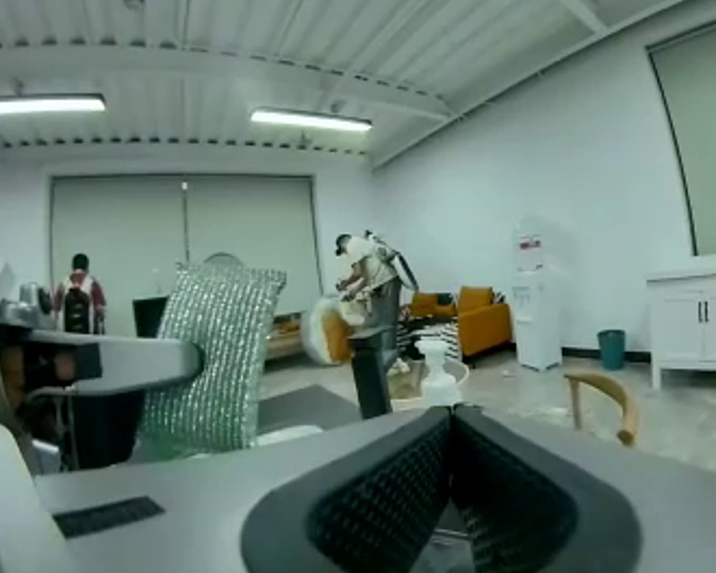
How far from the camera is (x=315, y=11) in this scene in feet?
6.25

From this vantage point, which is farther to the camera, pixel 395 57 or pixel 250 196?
pixel 250 196

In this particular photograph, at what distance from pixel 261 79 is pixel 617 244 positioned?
10.699 feet

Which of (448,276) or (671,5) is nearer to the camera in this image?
(671,5)

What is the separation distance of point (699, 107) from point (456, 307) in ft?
10.20

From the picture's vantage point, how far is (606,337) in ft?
6.77

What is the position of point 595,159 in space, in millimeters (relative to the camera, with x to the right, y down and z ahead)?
(1949, -1059, 2110)

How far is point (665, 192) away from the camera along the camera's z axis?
65.59 inches

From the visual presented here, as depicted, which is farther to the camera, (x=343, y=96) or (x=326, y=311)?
(x=326, y=311)

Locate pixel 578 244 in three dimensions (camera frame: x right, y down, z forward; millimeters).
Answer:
(1886, -339, 2377)

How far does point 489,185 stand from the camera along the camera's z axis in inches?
123.87

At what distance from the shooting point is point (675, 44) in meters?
1.31

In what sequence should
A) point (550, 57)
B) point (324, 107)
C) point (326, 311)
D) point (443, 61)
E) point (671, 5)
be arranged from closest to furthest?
point (671, 5)
point (550, 57)
point (443, 61)
point (324, 107)
point (326, 311)

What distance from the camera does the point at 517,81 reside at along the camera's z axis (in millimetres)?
2435

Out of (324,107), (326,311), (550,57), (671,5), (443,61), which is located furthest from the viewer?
(326,311)

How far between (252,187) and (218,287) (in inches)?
173.26

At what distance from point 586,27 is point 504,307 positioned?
277.2 centimetres

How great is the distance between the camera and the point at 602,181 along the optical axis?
2.09m

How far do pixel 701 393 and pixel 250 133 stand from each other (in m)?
4.97

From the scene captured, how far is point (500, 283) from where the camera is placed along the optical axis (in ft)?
10.50

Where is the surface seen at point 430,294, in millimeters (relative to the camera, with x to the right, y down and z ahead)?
(896, 106, 4040)

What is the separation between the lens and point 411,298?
4270mm

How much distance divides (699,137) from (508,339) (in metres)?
2.58
